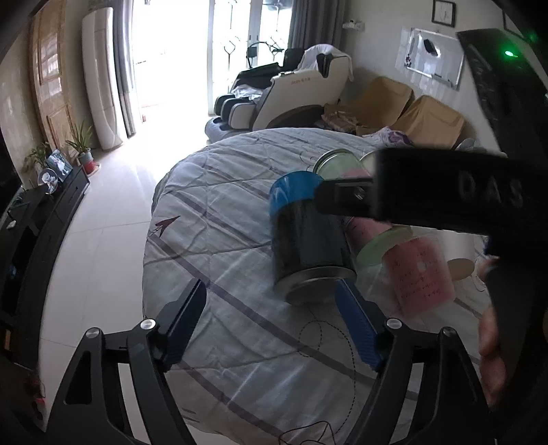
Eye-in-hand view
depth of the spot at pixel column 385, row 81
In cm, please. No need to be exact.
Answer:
Somewhere near 141 cm.
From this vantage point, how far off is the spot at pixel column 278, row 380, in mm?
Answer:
Around 123 mm.
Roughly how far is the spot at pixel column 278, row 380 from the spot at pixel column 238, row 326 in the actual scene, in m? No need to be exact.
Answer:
Roughly 0.05 m.
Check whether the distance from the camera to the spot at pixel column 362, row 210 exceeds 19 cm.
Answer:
no
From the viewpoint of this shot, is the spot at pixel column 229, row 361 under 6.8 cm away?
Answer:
no
